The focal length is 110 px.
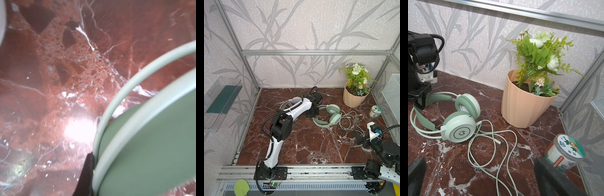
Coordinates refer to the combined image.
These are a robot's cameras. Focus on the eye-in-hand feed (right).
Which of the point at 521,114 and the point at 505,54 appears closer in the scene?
the point at 521,114

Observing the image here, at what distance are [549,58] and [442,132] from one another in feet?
1.328

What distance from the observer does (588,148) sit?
0.538 metres

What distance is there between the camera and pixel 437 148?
1.069 ft

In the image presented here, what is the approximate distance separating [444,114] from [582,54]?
68.8 centimetres

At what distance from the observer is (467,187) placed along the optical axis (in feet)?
0.936

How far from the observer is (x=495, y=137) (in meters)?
0.435

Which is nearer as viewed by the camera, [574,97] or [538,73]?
[538,73]

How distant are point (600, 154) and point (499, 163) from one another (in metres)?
0.368

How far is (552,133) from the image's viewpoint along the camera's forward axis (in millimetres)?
558

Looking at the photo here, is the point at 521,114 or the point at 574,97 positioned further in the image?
the point at 574,97

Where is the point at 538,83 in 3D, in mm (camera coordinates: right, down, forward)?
(117, -51, 472)

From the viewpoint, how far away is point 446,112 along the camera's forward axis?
44.3 cm

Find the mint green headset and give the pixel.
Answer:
[459, 133]

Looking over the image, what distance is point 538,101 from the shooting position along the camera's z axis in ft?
1.322

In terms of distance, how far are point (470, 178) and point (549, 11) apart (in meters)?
0.661

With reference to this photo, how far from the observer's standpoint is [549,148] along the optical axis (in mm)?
431

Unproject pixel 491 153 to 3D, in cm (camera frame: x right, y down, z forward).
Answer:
(-5.1, 18.2, 38.2)
